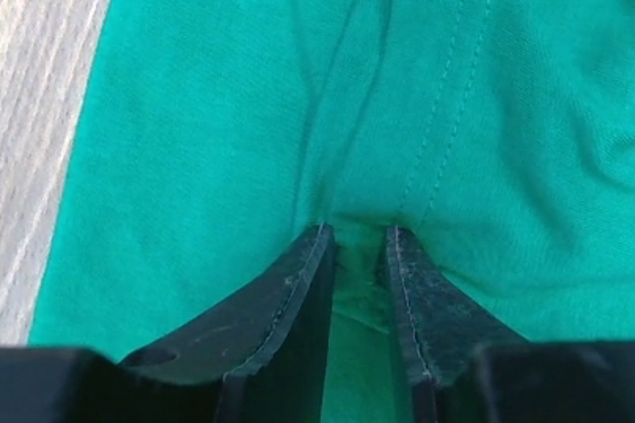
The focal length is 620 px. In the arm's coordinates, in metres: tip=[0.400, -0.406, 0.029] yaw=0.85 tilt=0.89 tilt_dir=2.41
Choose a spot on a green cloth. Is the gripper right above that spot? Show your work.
Green cloth: pixel (461, 13)
Where the gripper would land: (359, 237)
Gap right in the image ≈ 0.024 m
Gap up in the image ≈ 0.053 m
Image right, in the arm's axes = (cos(yaw), sin(yaw)) = (cos(0.85), sin(0.85)) = (0.660, 0.751)
Image up, in the arm's axes = (-sin(yaw), cos(yaw)) = (-0.751, 0.660)
Move = gap right × image right + gap up × image up = 0.024 × (0.660, 0.751) + 0.053 × (-0.751, 0.660) = (-0.024, 0.053) m
New position = tip + move = (0.400, -0.406) + (-0.024, 0.053) = (0.376, -0.353) m
Distance to move = √((-0.024)² + 0.053²) = 0.058 m
Lined up (within 0.02 m)? 0.058 ≥ 0.02, so no
